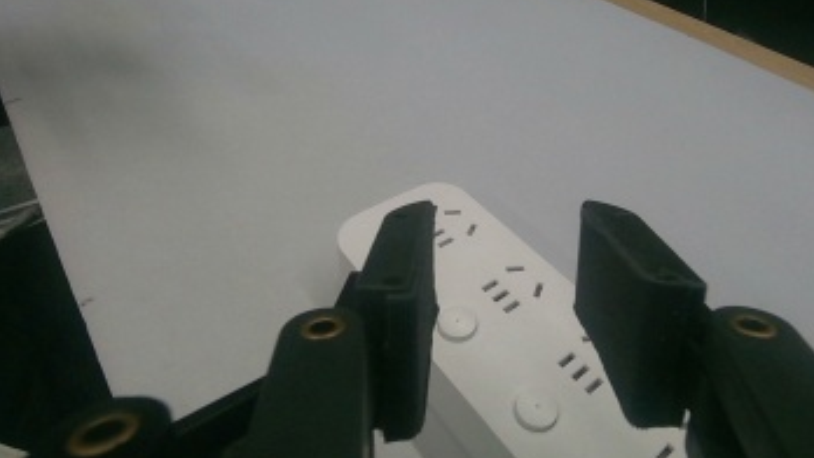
Hey, the place where the round button near x=539, y=412 is: how would the white power strip near x=518, y=379 have to move to get there, in the camera's left/right, up/down and forward/back? I need it in mm.
Answer: 6 mm right, 8 mm down, 9 mm back
So the gripper opens to 30 mm. Is the round button near x=539, y=412 narrow enough for it?
1: No
2: Yes
Answer: 2
